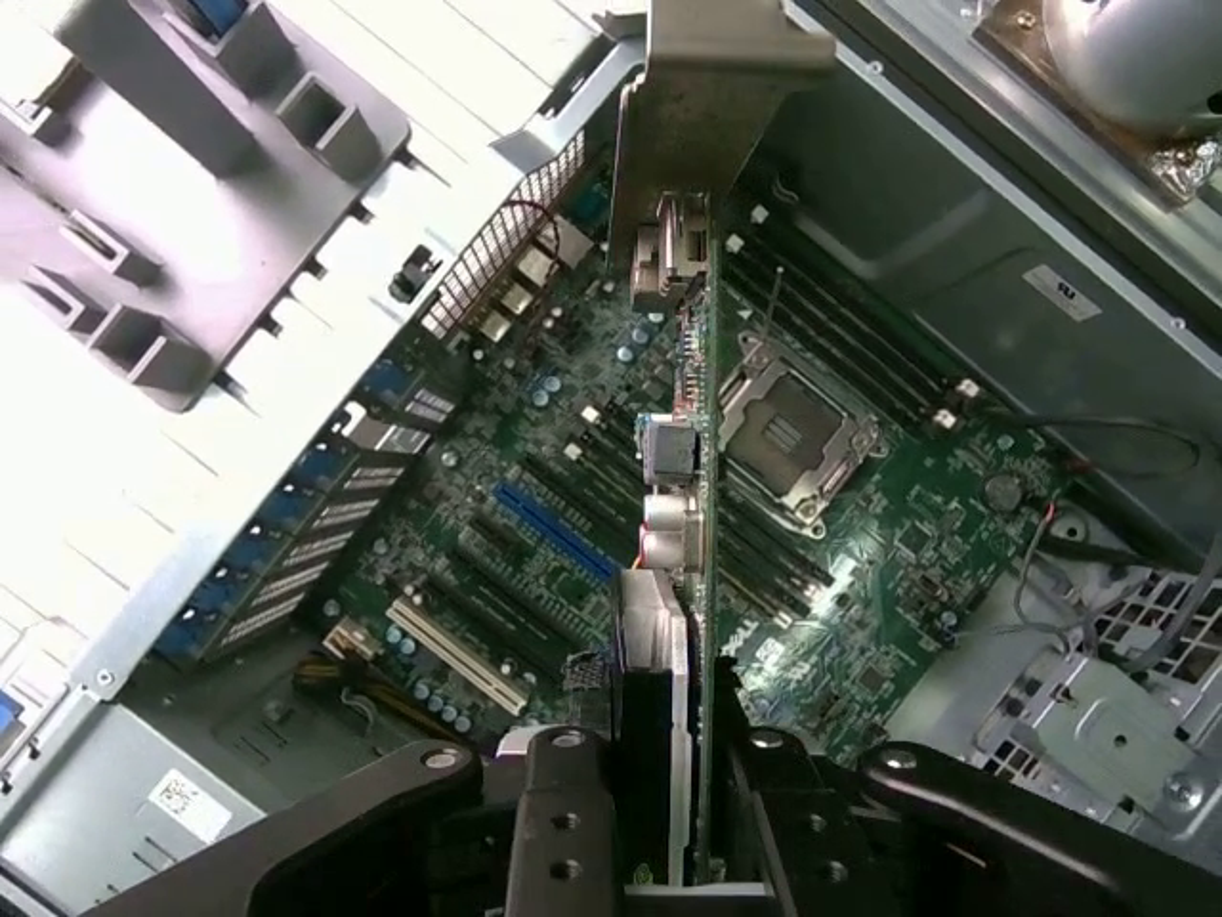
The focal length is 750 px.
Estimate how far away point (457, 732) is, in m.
0.391
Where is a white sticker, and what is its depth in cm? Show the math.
Location: (1058, 291)
Edge pixels: (1031, 269), (1091, 317)
Span in the image = sqrt((1091 - 1031)**2 + (317 - 269)**2) = 77 px
True span ~ 3.1 cm
Distance = focal length * true span / span in the image = 750 * 3.1 / 77 = 30.2 cm
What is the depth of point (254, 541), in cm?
27.8
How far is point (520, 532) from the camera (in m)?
0.396
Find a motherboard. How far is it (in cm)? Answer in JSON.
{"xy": [875, 501], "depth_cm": 40.3}
